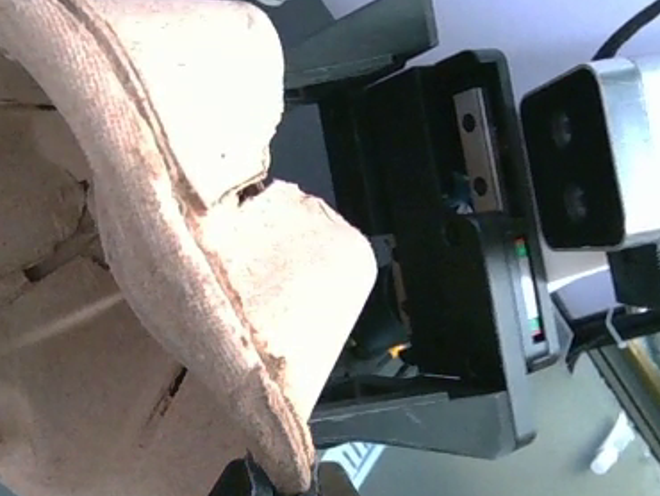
Q1. What's the z-distance of point (471,386) from the camera?
A. 10 cm
B. 21 cm
A1. B. 21 cm

Q2. which one is more distant point (214,289) or point (555,236)
A. point (555,236)
B. point (214,289)
A2. A. point (555,236)

Q3. Depth difference? point (409,88) vs. point (329,495).
A. 28 cm
B. 15 cm
C. 55 cm
A3. B. 15 cm

Q4. Which one's nearer, point (193,298) or point (471,4)?
A. point (193,298)
B. point (471,4)
A4. A. point (193,298)

Q5. How much is the distance from point (193,298) to point (471,4)?
A. 71 cm
B. 145 cm
C. 101 cm
D. 208 cm
A5. A. 71 cm

Q6. Estimate, in the real 3D scene, the distance from point (214,289) to point (409,88).
A. 16 cm
B. 30 cm
A6. A. 16 cm

Q7. Quick check: how far is point (471,386) from point (555,236)?
A. 3 cm
B. 6 cm
A7. B. 6 cm

